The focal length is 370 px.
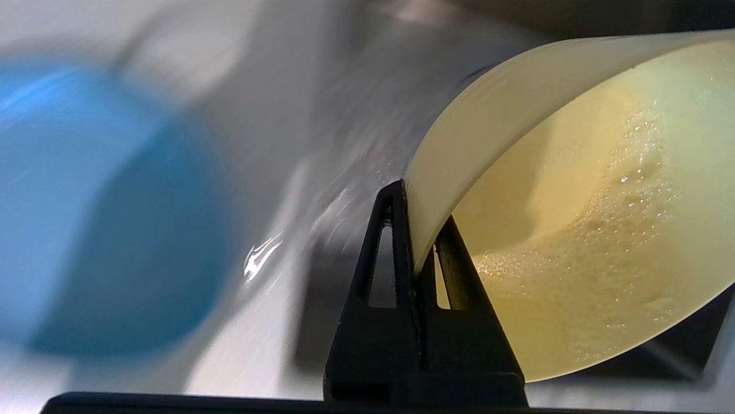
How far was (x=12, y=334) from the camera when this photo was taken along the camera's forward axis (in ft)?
0.868

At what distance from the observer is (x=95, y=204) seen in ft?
0.837

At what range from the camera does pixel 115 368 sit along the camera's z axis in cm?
28.9

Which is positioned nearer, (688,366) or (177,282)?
(177,282)

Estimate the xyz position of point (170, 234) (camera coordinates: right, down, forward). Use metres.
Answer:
(-0.145, 0.016, 0.270)

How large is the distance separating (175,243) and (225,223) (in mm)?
38

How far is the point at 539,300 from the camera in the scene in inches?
6.55

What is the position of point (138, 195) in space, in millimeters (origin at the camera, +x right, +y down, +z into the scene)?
(-161, -12, 259)

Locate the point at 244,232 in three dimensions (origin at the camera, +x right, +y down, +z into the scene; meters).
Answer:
(-0.095, 0.015, 0.286)

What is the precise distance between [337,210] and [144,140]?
0.471 ft

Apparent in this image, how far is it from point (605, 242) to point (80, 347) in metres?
0.352

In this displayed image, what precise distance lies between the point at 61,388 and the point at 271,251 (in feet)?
0.620

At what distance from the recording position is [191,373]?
308 mm

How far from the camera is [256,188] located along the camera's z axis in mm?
279

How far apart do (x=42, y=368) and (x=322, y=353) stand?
0.692 feet

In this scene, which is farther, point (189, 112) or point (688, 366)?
point (688, 366)

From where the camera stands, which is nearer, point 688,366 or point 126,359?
point 126,359

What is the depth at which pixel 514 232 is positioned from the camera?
6.66 inches

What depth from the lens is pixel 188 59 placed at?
24.5 cm

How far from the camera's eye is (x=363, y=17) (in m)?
0.264

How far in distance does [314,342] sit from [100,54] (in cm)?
26.5
